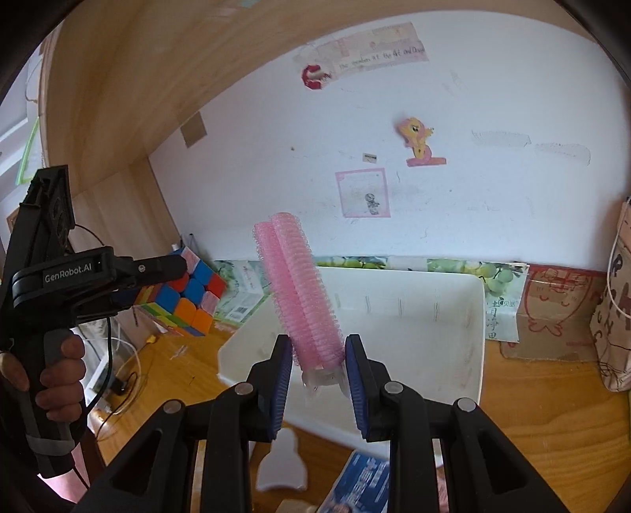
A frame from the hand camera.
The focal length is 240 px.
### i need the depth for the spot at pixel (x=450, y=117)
20 cm.

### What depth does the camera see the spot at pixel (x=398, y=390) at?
7 cm.

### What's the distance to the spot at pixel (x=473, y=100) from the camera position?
18 cm.

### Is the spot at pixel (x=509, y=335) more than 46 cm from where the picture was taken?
No.

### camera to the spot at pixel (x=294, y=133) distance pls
31 cm.

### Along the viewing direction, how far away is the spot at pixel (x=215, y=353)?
44 cm.

